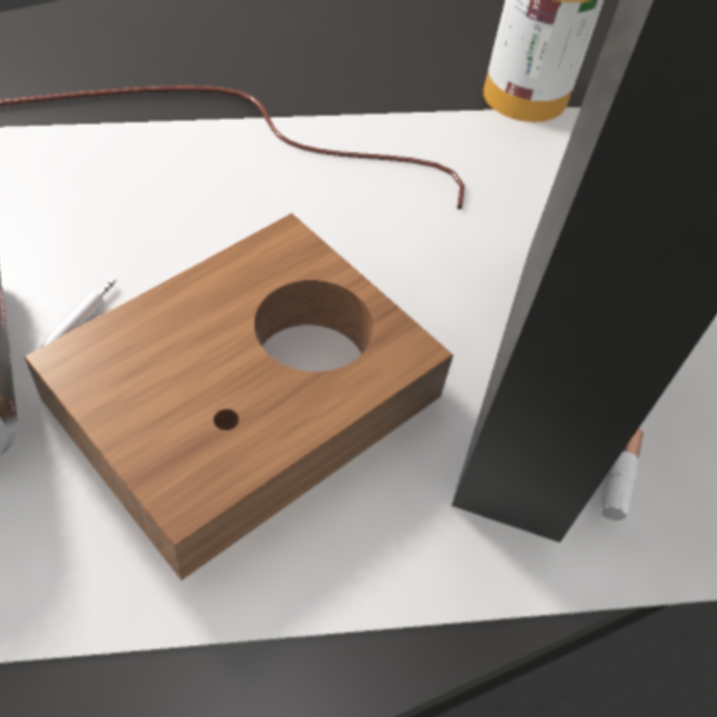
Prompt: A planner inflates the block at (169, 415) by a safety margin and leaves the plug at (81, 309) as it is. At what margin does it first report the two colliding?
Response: 1.7 centimetres

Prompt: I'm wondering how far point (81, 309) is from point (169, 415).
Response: 9.4 centimetres

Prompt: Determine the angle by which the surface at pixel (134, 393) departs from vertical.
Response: 90 deg

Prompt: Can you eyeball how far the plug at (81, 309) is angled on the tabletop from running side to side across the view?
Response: 62 deg

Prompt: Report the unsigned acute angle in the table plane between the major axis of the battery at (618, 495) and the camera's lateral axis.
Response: 70 deg

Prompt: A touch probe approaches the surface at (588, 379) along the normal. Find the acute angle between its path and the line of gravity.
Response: 90 deg

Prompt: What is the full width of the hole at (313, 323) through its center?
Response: 5.2 centimetres

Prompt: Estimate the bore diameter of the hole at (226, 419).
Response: 1.0 centimetres

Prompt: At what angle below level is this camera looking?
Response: 52 deg

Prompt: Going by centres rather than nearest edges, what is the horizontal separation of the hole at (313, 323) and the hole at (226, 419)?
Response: 6.2 centimetres

